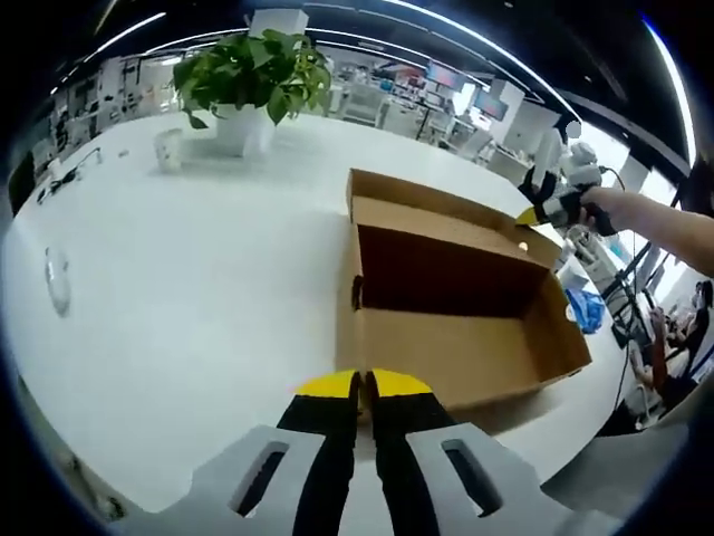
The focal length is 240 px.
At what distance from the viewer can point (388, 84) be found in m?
4.05

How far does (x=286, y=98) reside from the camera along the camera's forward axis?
33.3 cm

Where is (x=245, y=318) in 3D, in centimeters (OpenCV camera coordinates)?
(-11.9, 5.3, 20.8)

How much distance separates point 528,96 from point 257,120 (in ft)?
23.32

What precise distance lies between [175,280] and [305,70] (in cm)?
46.1

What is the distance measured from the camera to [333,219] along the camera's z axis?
35.7 cm

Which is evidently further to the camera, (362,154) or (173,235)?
(362,154)

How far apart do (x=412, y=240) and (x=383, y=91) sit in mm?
3128

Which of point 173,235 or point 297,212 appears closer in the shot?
point 173,235

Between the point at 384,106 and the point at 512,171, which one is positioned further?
the point at 512,171

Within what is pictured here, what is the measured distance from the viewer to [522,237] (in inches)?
13.06

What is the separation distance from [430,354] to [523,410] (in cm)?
16.6

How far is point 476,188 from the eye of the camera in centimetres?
71.8

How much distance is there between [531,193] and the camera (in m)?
1.61

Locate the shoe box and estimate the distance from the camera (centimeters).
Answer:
(446, 292), 25.3 centimeters

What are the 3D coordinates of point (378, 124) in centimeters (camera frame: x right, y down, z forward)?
(17.1, -183.0, 266.6)

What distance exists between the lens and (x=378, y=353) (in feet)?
0.67

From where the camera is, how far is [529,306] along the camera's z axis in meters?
0.27
